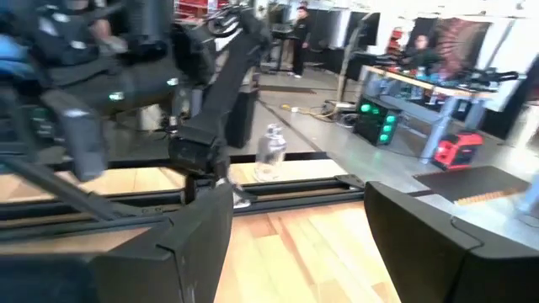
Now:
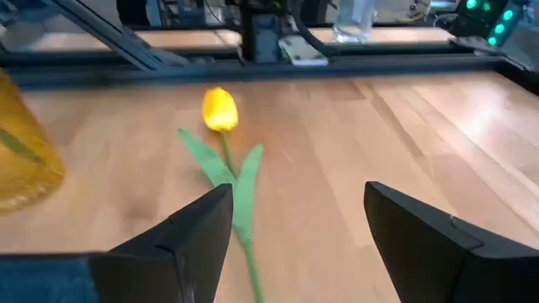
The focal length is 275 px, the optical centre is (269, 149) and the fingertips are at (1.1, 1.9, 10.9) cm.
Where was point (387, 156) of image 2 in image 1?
[290, 287]
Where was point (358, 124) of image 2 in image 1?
[271, 259]
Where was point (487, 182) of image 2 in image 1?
[352, 301]
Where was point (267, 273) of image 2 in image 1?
out of view
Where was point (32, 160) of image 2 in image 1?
out of view
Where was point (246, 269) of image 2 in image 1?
out of view
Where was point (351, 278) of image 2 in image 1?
out of view
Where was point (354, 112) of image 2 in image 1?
[268, 248]
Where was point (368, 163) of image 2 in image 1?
[277, 295]
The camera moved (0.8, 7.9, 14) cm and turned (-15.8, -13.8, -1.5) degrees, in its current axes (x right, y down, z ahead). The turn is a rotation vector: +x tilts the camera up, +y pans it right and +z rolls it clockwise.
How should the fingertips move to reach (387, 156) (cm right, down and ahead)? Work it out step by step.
In image 1: (290, 287)
Lens distortion: small
Corrected for the turn = (290, 287) rotated by (15.8, 13.8, 1.5) degrees = (352, 207)
Disparity in y = 207 - 156 = 51 px
Pixels from centre = 207 - 149 = 58 px
Depth = (focal length * move down - pixels from centre * move ahead) / disparity = (275 * 7.9 - 58 * 14) / 51 = (2172.5 - 812) / 51 = 1360.5 / 51 = 26.7 cm
Right of the camera = (x - centre x) * depth / focal length = (387 - 269) * 26.7 / 275 = 11.5 cm
Down from the camera = (y - centre y) * depth / focal length = (156 - 149) * 26.7 / 275 = 0.7 cm
From the fingertips = (right, down, depth) - fingertips = (11.5, 0.7, 26.7) - (1.1, 1.9, 10.9) = (10.4, -1.2, 15.8) cm
Would closing now pinch that exact spot? no
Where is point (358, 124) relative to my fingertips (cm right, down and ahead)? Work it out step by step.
In image 1: (271, 259)
Lens distortion: small
Corrected for the turn = (271, 259) rotated by (15.8, 13.8, 1.5) degrees = (335, 180)
Disparity in y = 180 - 124 = 56 px
Pixels from centre = 180 - 149 = 31 px
Depth = (focal length * move down - pixels from centre * move ahead) / disparity = (275 * 7.9 - 31 * 14) / 56 = (2172.5 - 434) / 56 = 1738.5 / 56 = 31.0 cm
Right of the camera = (x - centre x) * depth / focal length = (358 - 269) * 31.0 / 275 = 10.0 cm
Down from the camera = (y - centre y) * depth / focal length = (124 - 149) * 31.0 / 275 = -2.8 cm
From the fingertips = (right, down, depth) - fingertips = (10.0, -2.8, 31.0) - (1.1, 1.9, 10.9) = (8.9, -4.7, 20.1) cm
Would closing now pinch that exact spot? no
